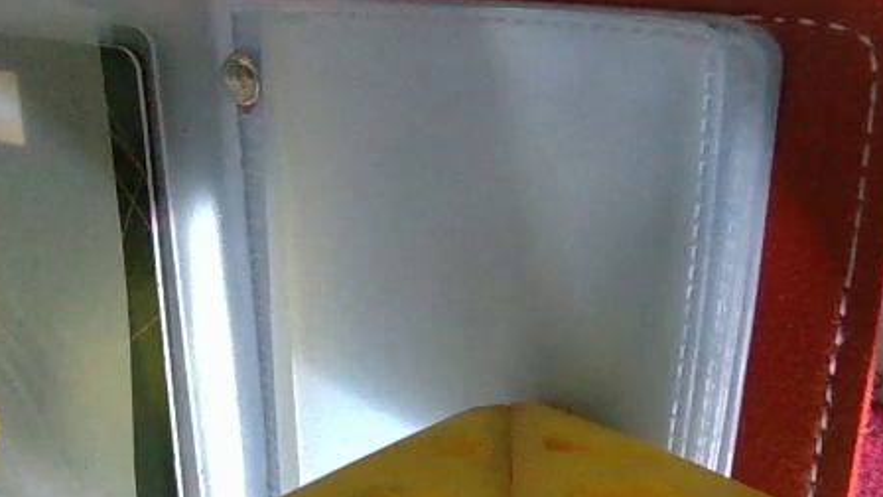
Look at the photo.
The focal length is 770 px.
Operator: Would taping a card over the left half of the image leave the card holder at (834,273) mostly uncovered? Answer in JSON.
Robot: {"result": "yes"}
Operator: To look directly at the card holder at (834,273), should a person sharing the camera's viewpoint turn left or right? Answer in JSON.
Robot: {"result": "right"}
